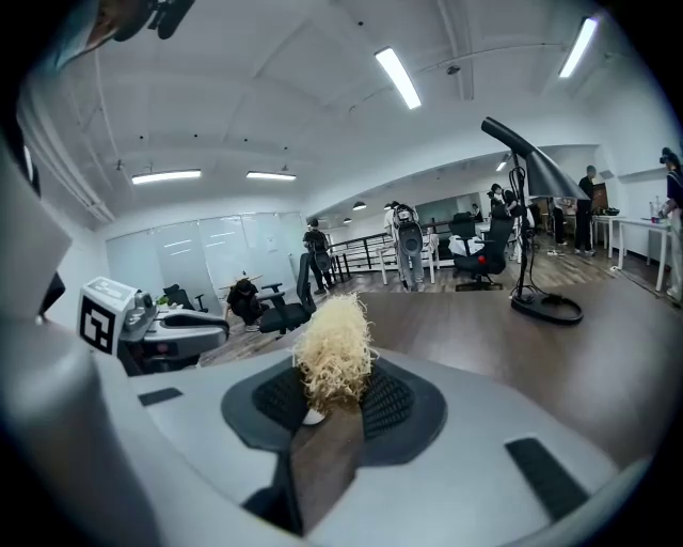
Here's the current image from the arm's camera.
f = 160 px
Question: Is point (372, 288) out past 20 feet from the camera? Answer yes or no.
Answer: no

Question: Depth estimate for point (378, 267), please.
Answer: 14.3 feet

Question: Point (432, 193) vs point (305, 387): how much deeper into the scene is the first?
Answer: 12.4 feet

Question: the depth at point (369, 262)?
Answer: 14.4 feet

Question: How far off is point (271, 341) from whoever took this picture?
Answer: 6.3 feet

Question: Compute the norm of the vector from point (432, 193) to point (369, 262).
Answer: 8.6 feet

